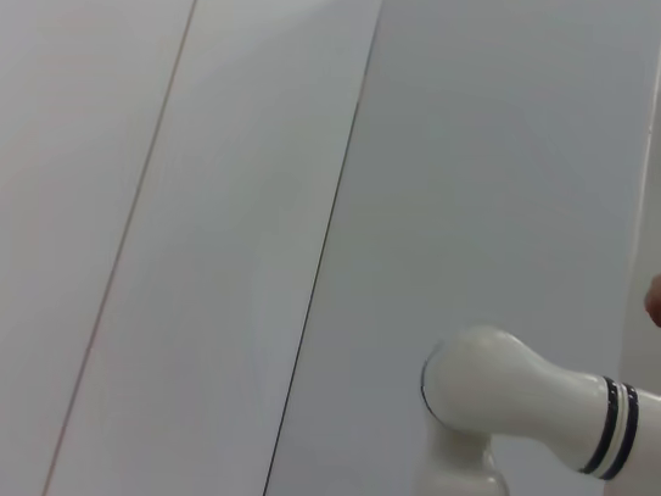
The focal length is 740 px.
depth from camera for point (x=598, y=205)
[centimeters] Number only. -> 93.4
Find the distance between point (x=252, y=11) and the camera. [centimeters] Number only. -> 78.4
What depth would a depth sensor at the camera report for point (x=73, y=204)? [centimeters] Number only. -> 58.2
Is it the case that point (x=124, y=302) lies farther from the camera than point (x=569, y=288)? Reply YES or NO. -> NO.
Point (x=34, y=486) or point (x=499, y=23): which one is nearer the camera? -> point (x=34, y=486)
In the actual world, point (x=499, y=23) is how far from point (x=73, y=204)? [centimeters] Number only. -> 68.7
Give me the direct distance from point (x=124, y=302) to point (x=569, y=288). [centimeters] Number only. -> 54.2
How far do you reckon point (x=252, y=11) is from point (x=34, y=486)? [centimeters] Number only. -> 50.0
